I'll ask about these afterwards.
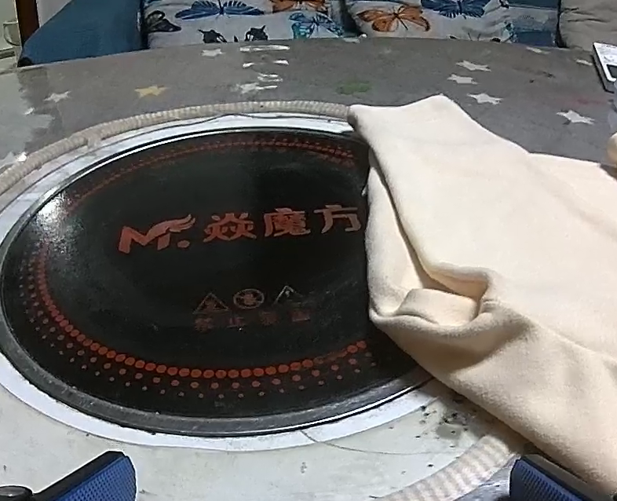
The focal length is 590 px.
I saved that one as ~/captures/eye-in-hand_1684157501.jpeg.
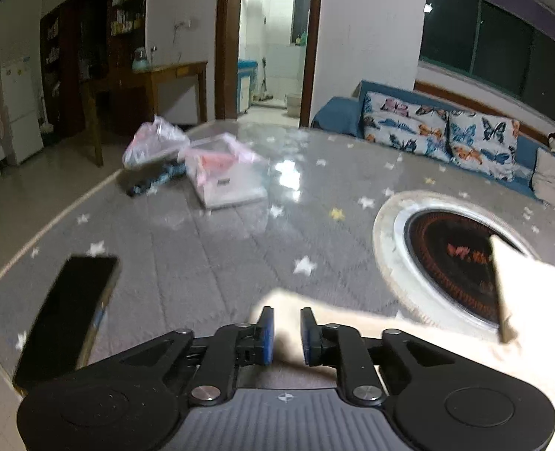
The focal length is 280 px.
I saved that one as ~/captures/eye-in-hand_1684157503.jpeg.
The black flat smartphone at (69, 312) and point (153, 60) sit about 280.8 centimetres from each other.
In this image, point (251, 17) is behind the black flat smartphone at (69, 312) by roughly 311.6 centimetres.
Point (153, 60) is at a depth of 217.9 centimetres.
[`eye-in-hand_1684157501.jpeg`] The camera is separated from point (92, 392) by 18.6 centimetres.
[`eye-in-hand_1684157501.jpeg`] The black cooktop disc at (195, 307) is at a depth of 22.4 centimetres.
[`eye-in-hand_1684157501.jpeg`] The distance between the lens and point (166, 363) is 19.9 centimetres.
